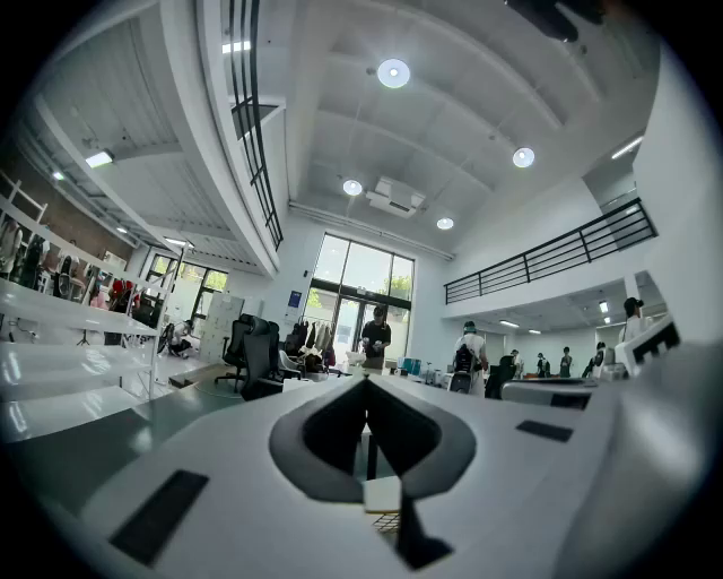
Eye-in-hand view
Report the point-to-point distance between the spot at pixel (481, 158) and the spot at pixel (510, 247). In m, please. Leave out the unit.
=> 2.55
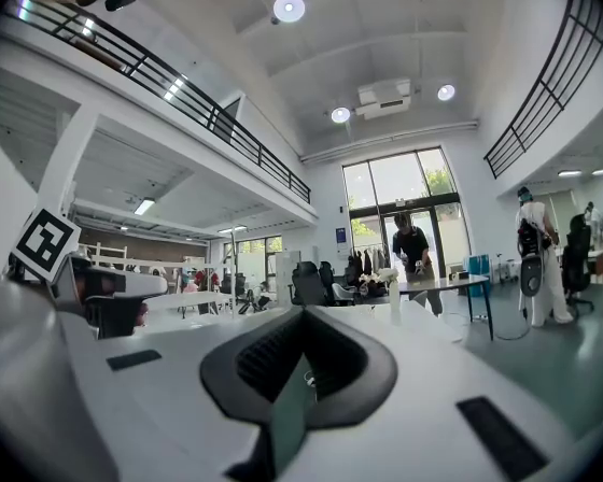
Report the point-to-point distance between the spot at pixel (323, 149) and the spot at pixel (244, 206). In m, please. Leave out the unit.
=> 3.52
